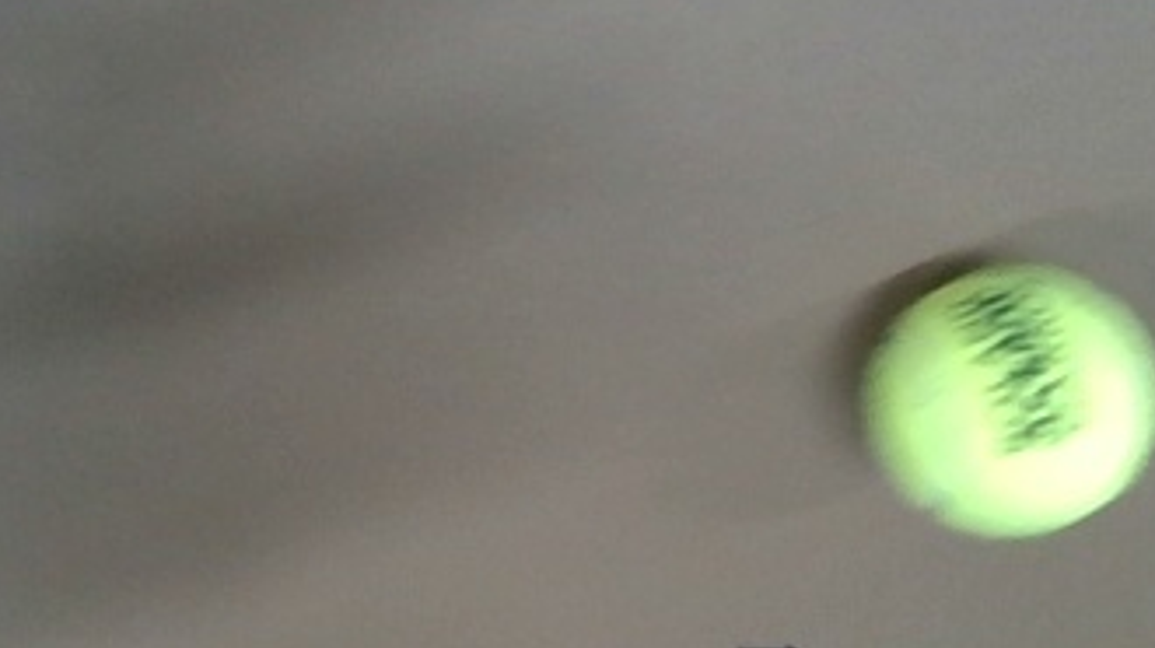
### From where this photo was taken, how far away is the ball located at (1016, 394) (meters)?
Roughly 0.337 m

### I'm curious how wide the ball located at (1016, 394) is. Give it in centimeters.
Roughly 7.6 cm

